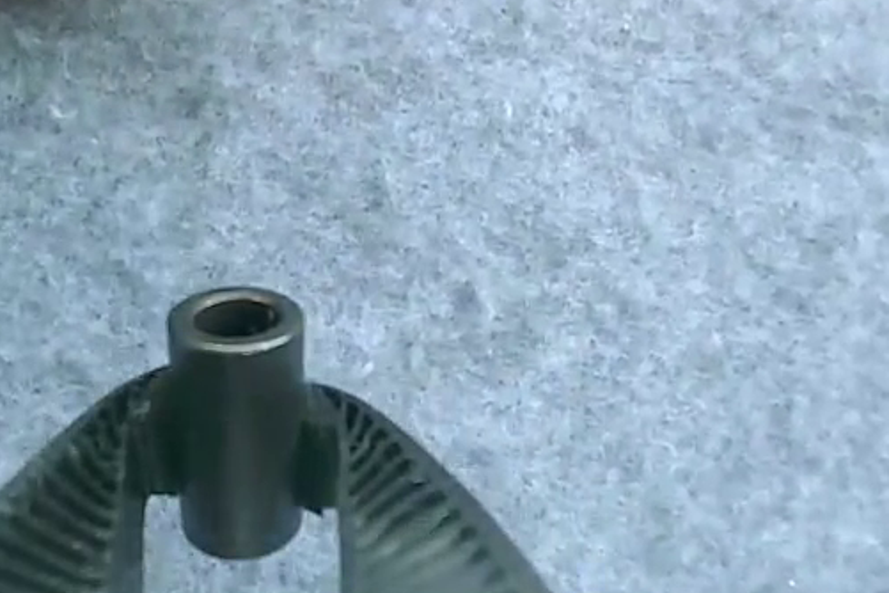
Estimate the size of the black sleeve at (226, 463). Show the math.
Real span ≈ 3.9 cm
Edge pixels: (225, 558), (229, 288)
Span in the image = sqrt((229 - 225)^2 + (558 - 288)^2) = 270 px
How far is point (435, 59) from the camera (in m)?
0.18
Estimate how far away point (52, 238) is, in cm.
16.8
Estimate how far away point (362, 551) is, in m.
0.09
